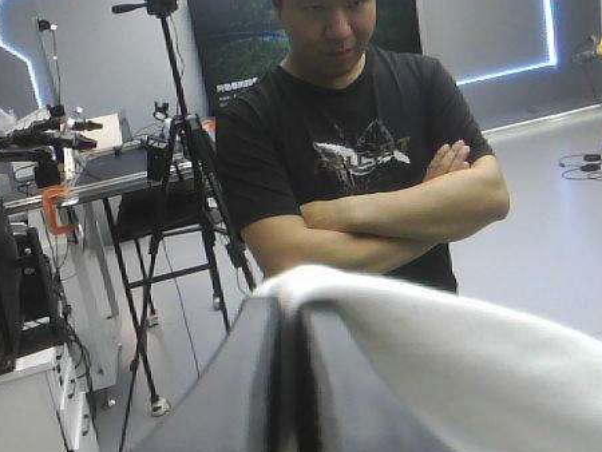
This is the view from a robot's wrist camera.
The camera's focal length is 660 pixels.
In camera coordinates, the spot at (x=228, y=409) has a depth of 0.3 ft.
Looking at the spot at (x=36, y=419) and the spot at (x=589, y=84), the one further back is the spot at (x=589, y=84).
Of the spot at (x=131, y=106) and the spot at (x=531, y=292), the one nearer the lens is the spot at (x=531, y=292).
